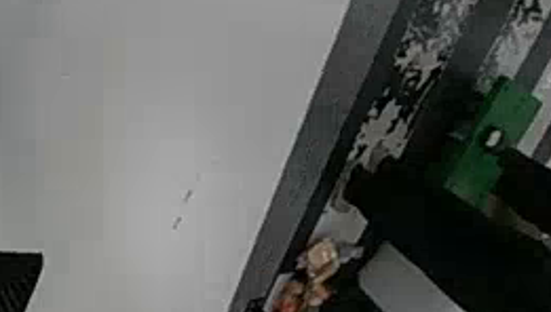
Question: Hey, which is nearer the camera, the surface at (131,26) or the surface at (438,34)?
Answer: surface at (131,26)

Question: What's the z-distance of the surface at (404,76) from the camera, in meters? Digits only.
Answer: 2.04

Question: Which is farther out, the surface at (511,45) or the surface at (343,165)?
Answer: surface at (511,45)

